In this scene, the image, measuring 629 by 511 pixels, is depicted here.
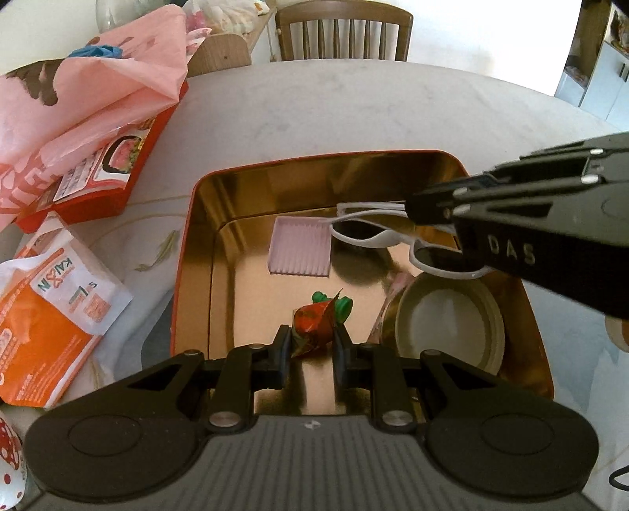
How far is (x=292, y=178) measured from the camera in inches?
7.80

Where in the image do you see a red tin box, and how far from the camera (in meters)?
(184, 251), 0.152 meters

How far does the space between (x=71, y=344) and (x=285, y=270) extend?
16.7cm

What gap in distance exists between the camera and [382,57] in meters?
0.832

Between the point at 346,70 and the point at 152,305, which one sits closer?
the point at 152,305

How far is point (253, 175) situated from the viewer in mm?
191

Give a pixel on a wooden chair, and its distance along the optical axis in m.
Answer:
(344, 11), 0.698 m

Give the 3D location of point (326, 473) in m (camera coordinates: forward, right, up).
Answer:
(0.043, 0.003, -0.038)

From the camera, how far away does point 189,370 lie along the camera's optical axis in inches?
3.23

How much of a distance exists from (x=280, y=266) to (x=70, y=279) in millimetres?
147

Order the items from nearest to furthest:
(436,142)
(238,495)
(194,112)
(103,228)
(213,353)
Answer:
(238,495)
(213,353)
(103,228)
(436,142)
(194,112)

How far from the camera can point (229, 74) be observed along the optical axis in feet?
1.318

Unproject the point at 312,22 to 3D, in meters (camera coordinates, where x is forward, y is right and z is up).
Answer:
(0.738, 0.003, 0.799)

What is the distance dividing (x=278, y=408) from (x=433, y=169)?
0.193 m

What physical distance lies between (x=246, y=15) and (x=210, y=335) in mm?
614

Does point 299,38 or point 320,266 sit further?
point 299,38

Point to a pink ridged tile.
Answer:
(300, 247)

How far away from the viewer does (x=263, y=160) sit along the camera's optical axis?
0.908 ft

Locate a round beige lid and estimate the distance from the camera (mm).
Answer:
[451, 322], 147 mm

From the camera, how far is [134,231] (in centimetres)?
24.3

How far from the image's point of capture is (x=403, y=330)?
14.0cm
